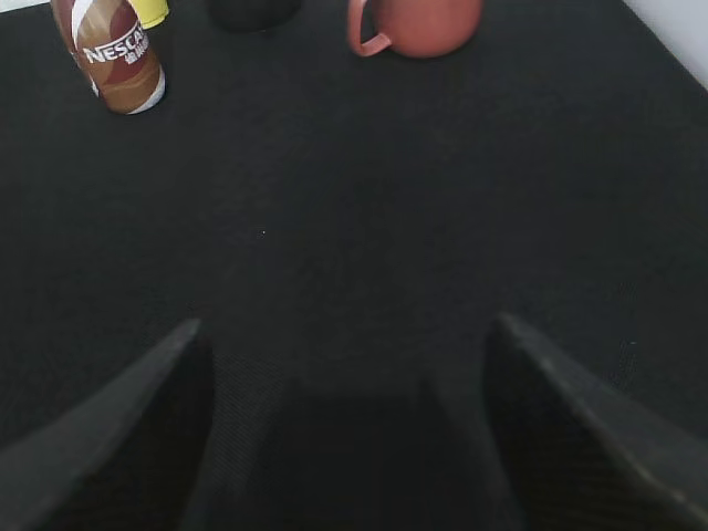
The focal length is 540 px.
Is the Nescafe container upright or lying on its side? Upright
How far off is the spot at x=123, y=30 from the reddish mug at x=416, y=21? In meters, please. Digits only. 0.166
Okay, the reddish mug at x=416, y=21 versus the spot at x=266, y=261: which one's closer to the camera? spot at x=266, y=261
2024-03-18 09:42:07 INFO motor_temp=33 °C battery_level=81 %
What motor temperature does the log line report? 33 °C
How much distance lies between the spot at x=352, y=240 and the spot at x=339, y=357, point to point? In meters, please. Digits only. 0.063
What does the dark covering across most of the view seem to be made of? It looks like black fabric or a thin cloth-like mat.
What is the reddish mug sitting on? The black surface
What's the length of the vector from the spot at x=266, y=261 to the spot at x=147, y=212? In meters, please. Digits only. 0.080
